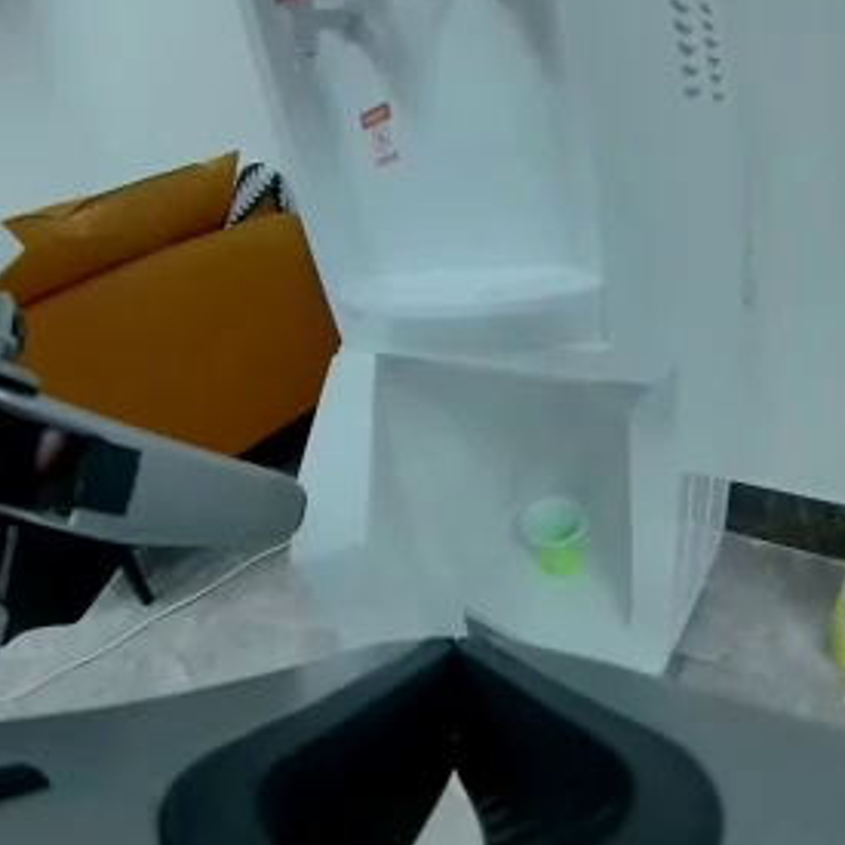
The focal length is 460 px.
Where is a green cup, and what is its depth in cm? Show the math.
Pixel: (554, 523)
Endpoints: (553, 496), (553, 576)
Apparent size = 576 − 496 = 80 px
Real size ≈ 9.3 cm
Depth = focal length × real size / apparent size = 460 × 9.3 / 80 = 53.5 cm
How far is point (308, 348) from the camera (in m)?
0.931
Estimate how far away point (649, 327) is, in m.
0.230
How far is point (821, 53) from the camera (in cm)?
27.3
